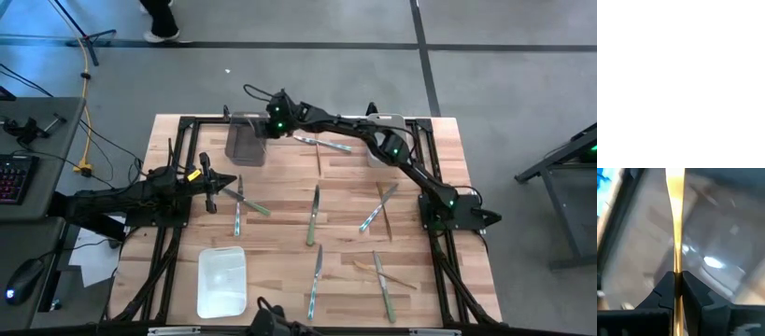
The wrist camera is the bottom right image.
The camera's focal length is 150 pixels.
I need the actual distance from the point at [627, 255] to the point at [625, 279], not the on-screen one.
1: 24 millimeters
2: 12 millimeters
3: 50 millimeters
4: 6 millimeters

3

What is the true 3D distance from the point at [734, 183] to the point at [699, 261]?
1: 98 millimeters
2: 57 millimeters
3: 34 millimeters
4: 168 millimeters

1

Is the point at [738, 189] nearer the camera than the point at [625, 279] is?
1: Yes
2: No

1

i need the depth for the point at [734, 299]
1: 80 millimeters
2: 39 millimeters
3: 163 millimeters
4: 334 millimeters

3

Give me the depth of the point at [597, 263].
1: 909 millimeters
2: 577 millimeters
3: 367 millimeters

3

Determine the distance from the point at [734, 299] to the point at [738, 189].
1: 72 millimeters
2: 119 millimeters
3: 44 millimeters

2

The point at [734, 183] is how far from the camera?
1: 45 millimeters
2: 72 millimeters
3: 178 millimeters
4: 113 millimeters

3

